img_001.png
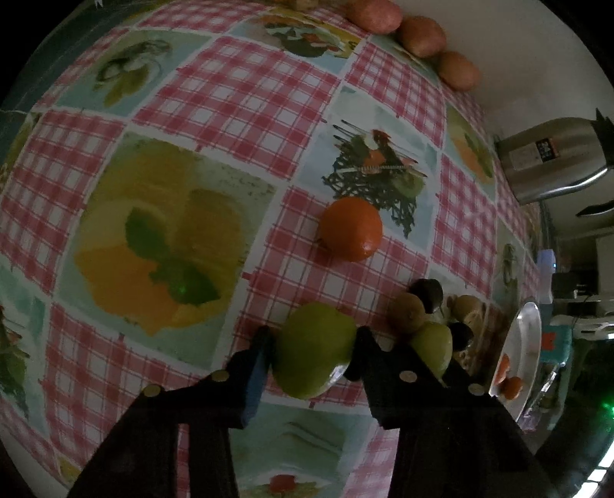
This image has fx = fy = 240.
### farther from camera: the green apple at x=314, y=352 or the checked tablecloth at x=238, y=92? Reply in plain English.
The checked tablecloth, by depth.

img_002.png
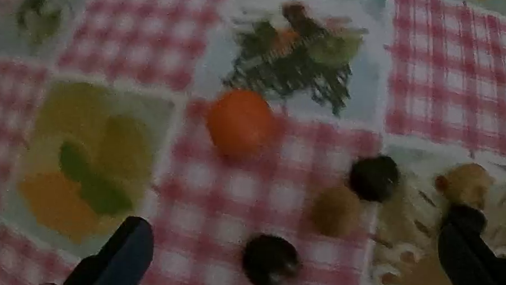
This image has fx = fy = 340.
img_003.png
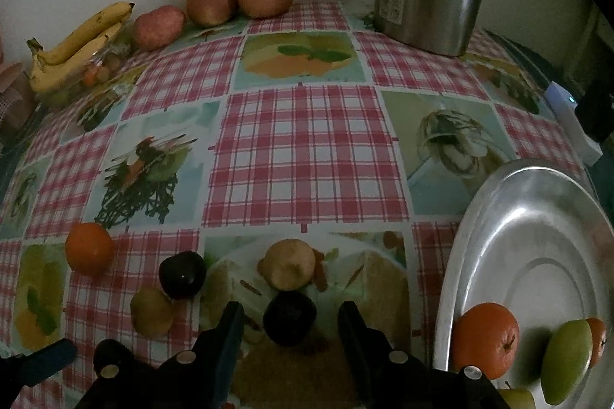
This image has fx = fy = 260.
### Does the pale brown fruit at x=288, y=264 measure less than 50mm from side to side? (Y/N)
Y

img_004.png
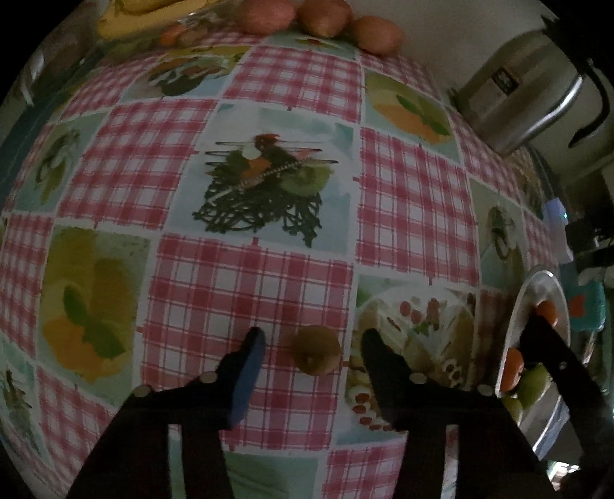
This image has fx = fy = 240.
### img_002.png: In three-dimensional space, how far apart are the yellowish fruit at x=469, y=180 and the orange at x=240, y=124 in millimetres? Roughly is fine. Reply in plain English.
Looks like 132mm.

